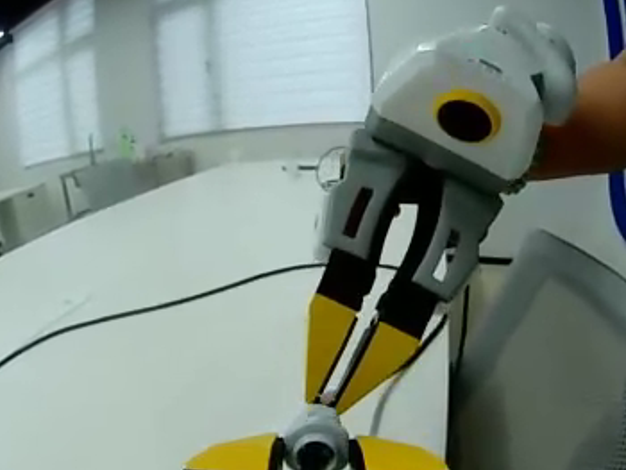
Q1. Measure the point at (x=507, y=260) to the point at (x=172, y=81), straight line. Measure in m. A rough figure will do. Number only.
A1. 2.9

Q2. From this vantage point, how far off is the point at (x=279, y=125) in m? A rough figure will do. Number only.
A2. 2.6

Q3. whether the point at (x=172, y=81) is farther from the viewer than the point at (x=378, y=342)
Reply YES or NO.
A3. YES

Q4. Quick check: how far is the point at (x=279, y=125) from the point at (x=240, y=41) in m? A rough figure will do. Number only.
A4. 0.7

Q5. Which of the two, the point at (x=541, y=322) or the point at (x=160, y=258), is further from the camera?
A5. point at (x=160, y=258)

Q6. What's the distance from my viewpoint to the point at (x=240, y=41) in m? A rough figure will do. Number only.
A6. 2.5

